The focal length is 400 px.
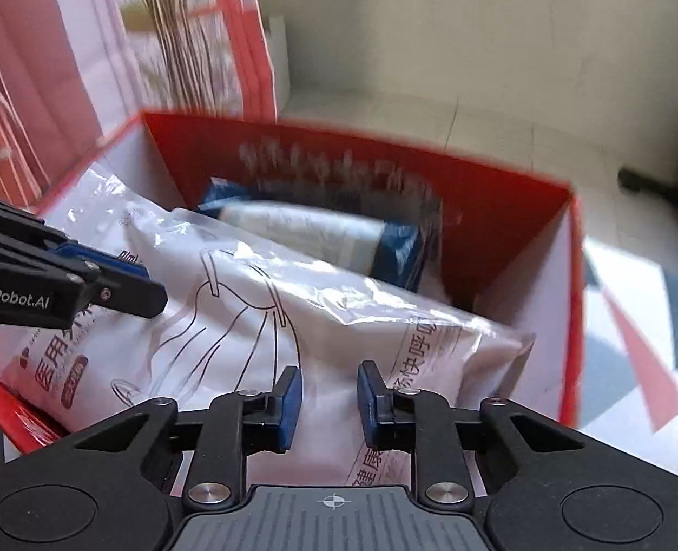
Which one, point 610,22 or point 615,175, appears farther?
point 615,175

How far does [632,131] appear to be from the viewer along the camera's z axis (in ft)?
3.82

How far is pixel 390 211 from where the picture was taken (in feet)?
0.82

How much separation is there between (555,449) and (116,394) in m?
0.17

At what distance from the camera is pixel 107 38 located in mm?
432

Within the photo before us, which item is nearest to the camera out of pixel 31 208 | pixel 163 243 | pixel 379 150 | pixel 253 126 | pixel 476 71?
pixel 163 243

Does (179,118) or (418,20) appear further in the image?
(418,20)

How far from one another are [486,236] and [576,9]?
132.0 centimetres

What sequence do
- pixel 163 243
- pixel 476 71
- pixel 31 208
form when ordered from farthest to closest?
pixel 476 71 > pixel 31 208 > pixel 163 243

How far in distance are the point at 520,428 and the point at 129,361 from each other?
0.508ft

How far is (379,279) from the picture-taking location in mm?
203

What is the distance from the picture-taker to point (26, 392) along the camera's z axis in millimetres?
177

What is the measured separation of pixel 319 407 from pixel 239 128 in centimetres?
19.1

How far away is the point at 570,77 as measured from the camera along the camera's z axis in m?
1.15

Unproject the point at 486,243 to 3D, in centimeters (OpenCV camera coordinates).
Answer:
(9.1, -2.0, 23.8)

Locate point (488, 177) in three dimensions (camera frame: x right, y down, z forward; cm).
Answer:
(8.2, -5.3, 20.6)

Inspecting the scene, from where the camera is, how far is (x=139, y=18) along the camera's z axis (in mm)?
458

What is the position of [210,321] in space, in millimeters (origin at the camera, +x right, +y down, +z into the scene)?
(-53, 19, 159)

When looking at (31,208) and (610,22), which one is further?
(610,22)

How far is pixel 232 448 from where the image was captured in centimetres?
7.0

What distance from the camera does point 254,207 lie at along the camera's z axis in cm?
21.5

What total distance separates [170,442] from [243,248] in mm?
96

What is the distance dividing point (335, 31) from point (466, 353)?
1.58 m
